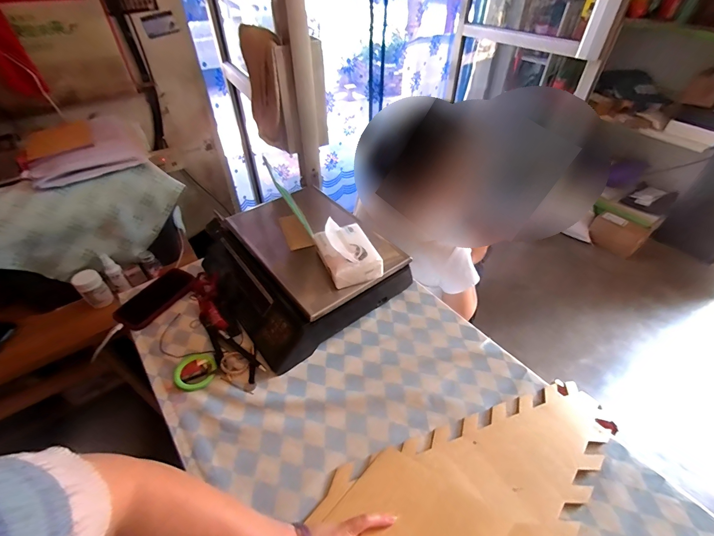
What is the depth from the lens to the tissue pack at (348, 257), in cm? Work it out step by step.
Edge pixels: (330, 216), (364, 283)
Actual size parallel to the image plane ~ 13.5 cm
Apparent size = sqrt((364 - 330)**2 + (283 - 216)**2) = 75 px
Focal length ~ 340 px
Depth = focal length * actual size / apparent size = 340 * 13.5 / 75 = 61.2 cm
